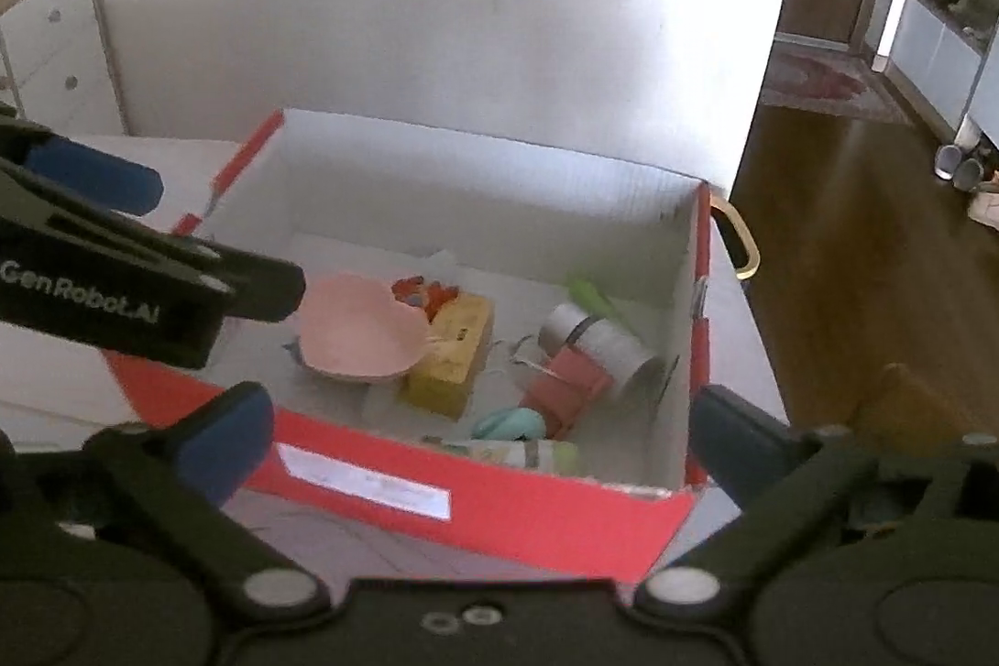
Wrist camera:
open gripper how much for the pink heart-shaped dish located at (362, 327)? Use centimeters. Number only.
7.4
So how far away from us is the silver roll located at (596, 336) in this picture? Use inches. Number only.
15.1
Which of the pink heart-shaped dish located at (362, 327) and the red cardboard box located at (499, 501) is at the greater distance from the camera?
pink heart-shaped dish
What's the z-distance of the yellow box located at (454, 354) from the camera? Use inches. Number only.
15.0
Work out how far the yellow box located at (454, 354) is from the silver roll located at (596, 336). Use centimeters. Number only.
8.1
